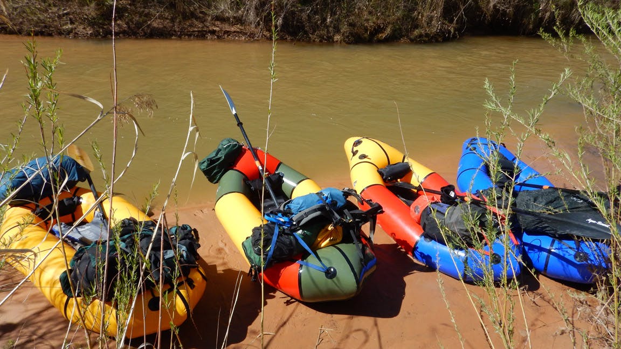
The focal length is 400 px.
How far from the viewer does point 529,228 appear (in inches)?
136

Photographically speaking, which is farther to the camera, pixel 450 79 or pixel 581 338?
pixel 450 79

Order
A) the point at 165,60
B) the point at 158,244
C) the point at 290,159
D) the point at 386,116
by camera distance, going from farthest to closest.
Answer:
the point at 165,60 → the point at 386,116 → the point at 290,159 → the point at 158,244

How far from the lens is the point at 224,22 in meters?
11.0

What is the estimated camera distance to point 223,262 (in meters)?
3.74

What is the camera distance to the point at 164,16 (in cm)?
1070

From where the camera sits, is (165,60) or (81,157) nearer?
(81,157)

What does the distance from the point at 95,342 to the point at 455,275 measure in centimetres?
285

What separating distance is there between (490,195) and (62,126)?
2.42 m

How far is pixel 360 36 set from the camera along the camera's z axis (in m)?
11.4

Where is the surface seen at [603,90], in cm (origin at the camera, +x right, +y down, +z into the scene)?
(252, -73, 347)

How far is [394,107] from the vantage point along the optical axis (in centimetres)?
747

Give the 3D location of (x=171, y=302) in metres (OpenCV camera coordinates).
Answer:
(-0.92, 0.85, 2.67)

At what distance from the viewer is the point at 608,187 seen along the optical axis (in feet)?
7.68

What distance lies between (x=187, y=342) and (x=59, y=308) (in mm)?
894

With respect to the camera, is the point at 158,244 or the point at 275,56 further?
the point at 275,56

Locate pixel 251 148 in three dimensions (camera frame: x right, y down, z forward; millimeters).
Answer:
(-622, -270, 4250)

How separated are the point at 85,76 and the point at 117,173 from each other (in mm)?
3689

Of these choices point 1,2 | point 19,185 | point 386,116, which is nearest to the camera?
point 1,2

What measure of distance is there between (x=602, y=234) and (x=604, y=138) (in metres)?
0.77

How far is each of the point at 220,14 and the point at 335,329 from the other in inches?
389

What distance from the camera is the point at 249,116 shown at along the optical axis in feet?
22.4

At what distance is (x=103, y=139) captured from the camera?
19.2ft
